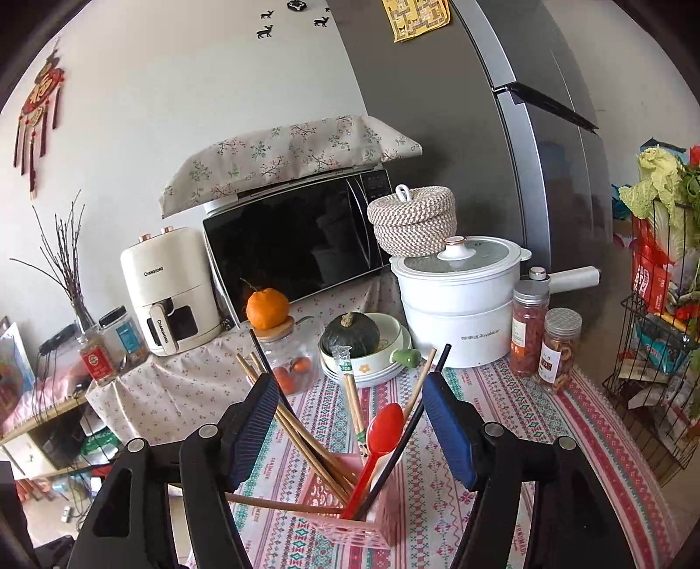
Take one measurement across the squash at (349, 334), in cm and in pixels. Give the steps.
Physical size ≈ 9.8 cm
Opposite edges: (324, 331), (380, 338)
Size in pixels = √((380 − 324)² + (338 − 331)²) = 56 px
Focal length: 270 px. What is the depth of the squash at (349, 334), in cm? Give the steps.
Distance from the camera = focal length × physical size ÷ size in pixels = 270 × 9.8 ÷ 56 = 47.2 cm
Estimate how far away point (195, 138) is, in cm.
64.8
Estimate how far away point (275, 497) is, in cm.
28.5
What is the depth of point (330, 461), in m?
0.224
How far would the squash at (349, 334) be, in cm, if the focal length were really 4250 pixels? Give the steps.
Distance from the camera = focal length × physical size ÷ size in pixels = 4250 × 9.8 ÷ 56 = 743.8 cm
